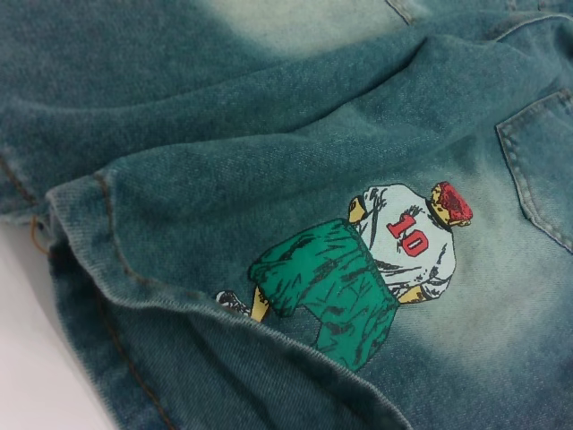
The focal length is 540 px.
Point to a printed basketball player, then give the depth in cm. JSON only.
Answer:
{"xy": [376, 268], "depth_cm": 23.5}

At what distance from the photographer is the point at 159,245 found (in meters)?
0.18

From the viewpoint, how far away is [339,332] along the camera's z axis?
0.21 m

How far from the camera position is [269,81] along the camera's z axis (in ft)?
0.77

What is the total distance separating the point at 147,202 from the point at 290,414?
8.3 centimetres

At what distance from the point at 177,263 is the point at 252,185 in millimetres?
41

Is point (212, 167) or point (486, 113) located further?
point (486, 113)

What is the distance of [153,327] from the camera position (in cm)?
17.5

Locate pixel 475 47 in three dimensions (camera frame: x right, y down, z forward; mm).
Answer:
(107, -93, 300)

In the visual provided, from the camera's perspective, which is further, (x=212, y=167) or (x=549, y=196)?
(x=549, y=196)

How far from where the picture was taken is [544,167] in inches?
13.27

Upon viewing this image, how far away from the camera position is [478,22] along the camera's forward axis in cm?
32.9

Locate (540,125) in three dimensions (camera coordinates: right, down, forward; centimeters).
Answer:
(16.8, -5.9, 35.5)

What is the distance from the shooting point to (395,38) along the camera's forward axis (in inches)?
11.40

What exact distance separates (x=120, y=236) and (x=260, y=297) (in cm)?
5.6

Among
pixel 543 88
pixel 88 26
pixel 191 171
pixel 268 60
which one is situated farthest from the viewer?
pixel 543 88

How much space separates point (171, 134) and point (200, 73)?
0.04 metres

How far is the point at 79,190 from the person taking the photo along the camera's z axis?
16.9cm
